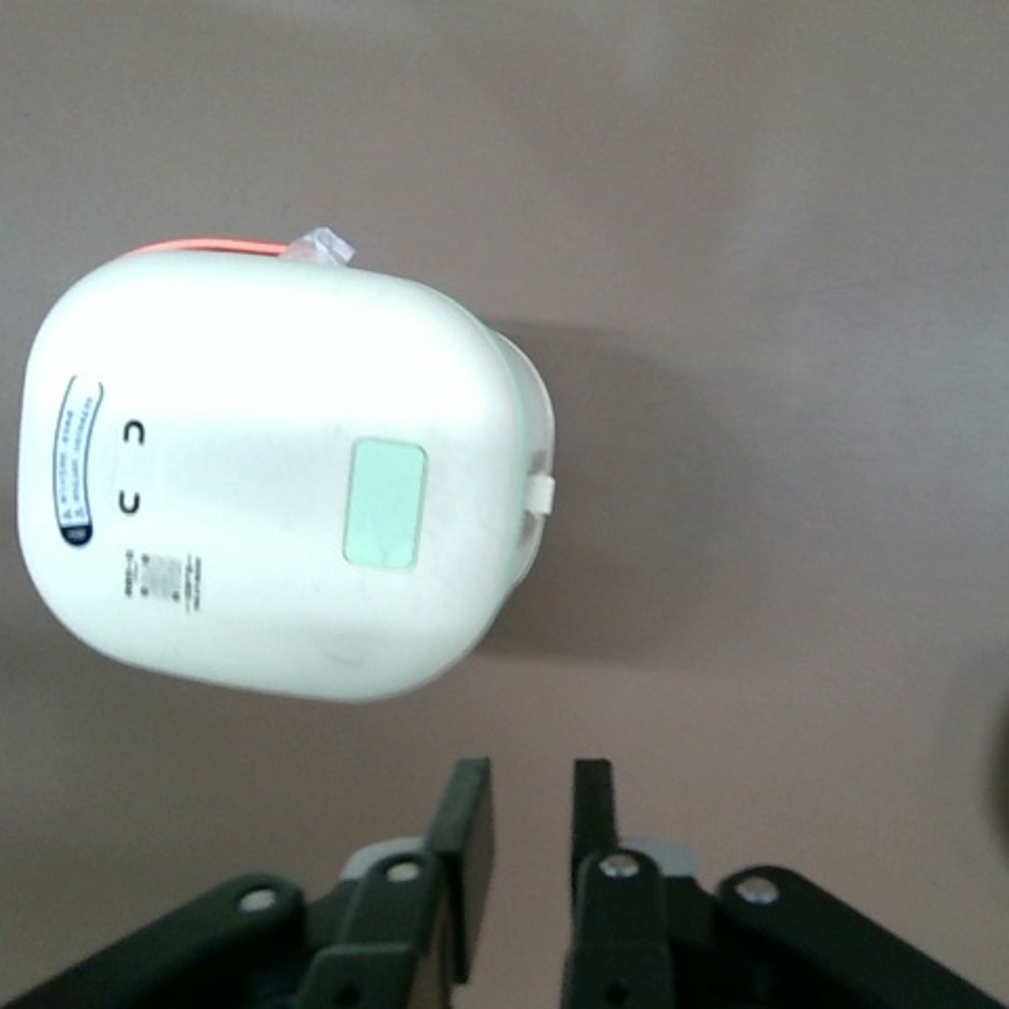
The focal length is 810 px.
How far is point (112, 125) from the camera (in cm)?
45.9
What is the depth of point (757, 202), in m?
0.435
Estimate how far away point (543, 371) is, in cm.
45.4
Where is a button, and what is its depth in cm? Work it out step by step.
Position in the image: (387, 501)
Edges: (378, 568), (391, 443)
Apparent span = sqrt((391 - 378)^2 + (568 - 443)^2) = 126 px
Physical span: about 4.4 cm
Depth = focal length * physical span / apparent span = 810 * 4.4 / 126 = 28.3 cm
